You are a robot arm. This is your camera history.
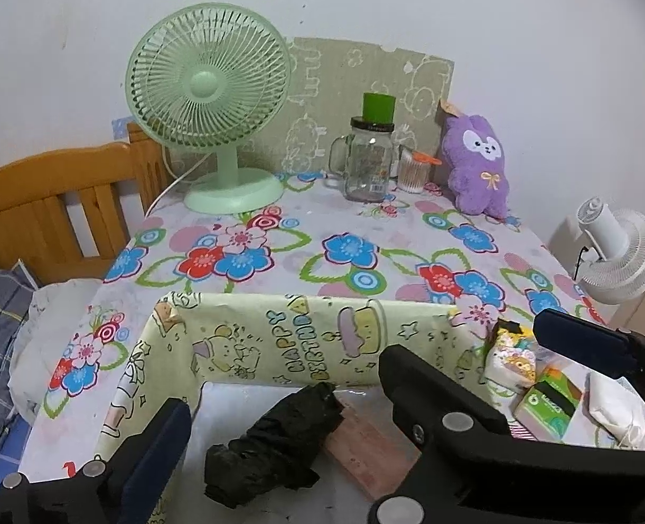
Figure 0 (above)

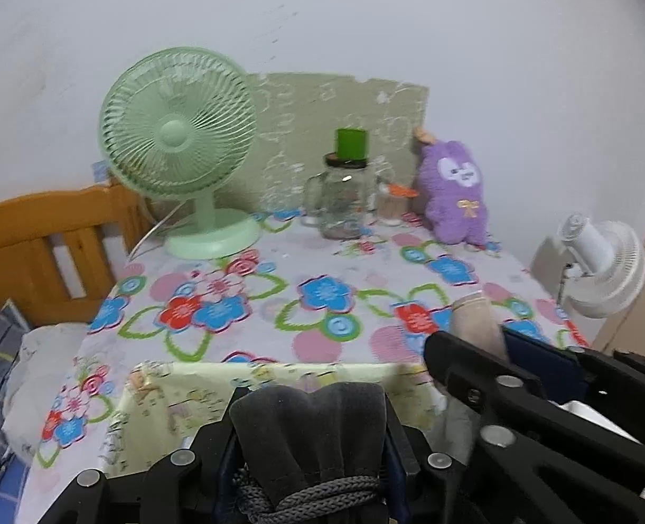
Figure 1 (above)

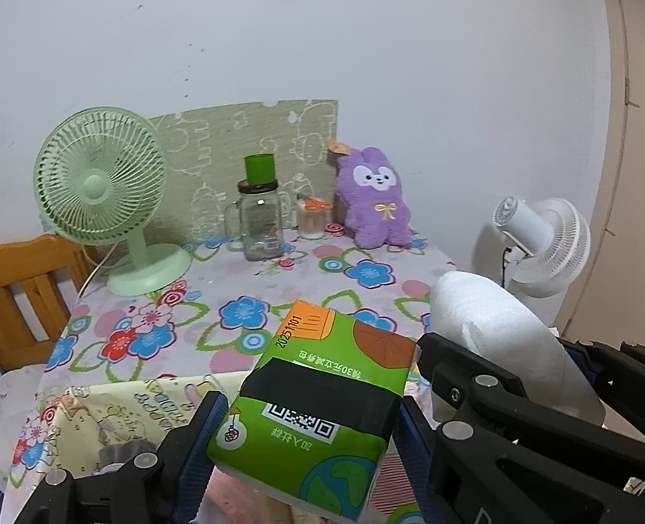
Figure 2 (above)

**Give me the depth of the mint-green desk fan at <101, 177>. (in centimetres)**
35.7

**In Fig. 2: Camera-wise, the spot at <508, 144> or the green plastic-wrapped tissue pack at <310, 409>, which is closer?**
green plastic-wrapped tissue pack at <310, 409>

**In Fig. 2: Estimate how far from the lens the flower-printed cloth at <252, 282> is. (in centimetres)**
51.9

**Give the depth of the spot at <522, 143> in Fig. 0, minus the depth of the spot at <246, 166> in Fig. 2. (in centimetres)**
11.3

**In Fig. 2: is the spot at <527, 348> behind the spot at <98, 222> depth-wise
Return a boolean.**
False

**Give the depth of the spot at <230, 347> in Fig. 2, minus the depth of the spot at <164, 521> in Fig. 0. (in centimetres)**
24.7

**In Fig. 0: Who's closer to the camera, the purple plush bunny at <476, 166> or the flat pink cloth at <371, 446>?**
flat pink cloth

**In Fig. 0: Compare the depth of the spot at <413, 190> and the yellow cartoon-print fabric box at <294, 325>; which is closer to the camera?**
yellow cartoon-print fabric box at <294, 325>

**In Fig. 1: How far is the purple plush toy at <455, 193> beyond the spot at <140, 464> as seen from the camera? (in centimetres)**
41.5

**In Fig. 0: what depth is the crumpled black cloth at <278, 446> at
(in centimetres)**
17.6

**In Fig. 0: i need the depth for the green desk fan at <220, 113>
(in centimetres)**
37.0

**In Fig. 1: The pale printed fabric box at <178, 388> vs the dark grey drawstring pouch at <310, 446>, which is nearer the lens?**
dark grey drawstring pouch

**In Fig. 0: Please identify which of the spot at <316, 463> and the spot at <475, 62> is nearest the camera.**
spot at <316, 463>

